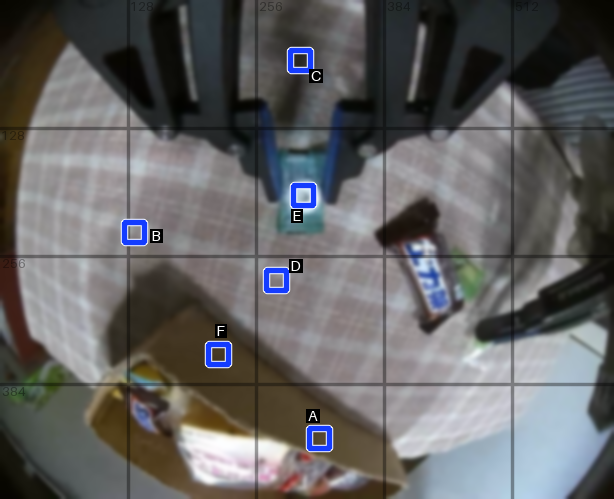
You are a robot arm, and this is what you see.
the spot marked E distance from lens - 4.8 inches.
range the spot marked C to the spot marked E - 3.4 inches.
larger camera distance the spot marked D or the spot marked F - The spot marked D.
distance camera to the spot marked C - 4.2 inches.
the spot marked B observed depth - 4.9 inches.
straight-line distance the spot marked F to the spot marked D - 2.1 inches.
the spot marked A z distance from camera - 4.4 inches.
